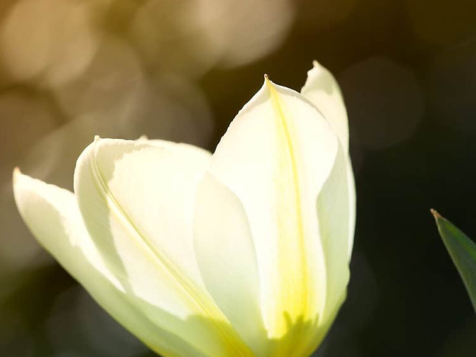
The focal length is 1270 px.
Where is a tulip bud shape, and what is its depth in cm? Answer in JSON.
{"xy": [216, 232], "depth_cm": 25.1}
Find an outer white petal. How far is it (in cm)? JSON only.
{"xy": [281, 202], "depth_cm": 25.2}
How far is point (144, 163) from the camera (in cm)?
25.3
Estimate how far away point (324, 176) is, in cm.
24.9
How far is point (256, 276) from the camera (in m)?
0.26
